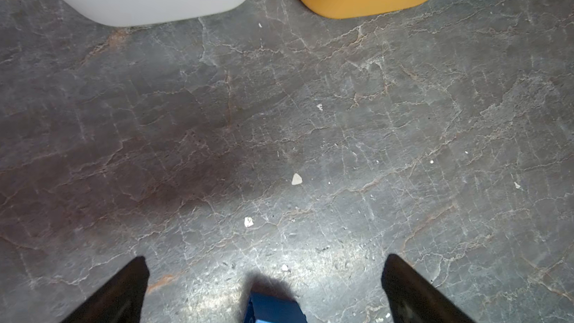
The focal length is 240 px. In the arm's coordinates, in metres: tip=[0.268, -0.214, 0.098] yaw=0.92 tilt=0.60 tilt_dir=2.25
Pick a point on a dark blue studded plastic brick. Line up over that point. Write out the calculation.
Dark blue studded plastic brick: at (275, 322)
Where the gripper would land: (243, 218)
Gap right in the image: about 0.018 m
Gap up in the image: about -0.054 m
Image right, in the arm's axes = (cos(yaw), sin(yaw)) = (cos(0.92), sin(0.92)) = (0.606, 0.796)
Image up, in the arm's axes = (-sin(yaw), cos(yaw)) = (-0.796, 0.606)
Move = gap right * image right + gap up * image up = 0.018 * (0.606, 0.796) + (-0.054) * (-0.796, 0.606) = (0.054, -0.018) m
Goal = tip + move = (0.268, -0.214) + (0.054, -0.018) = (0.322, -0.232) m
Length of the move = sqrt(0.054^2 + (-0.018)^2) = 0.057 m
Lined up to begin with (within 0.02 m)? 0.057 >= 0.02, so no
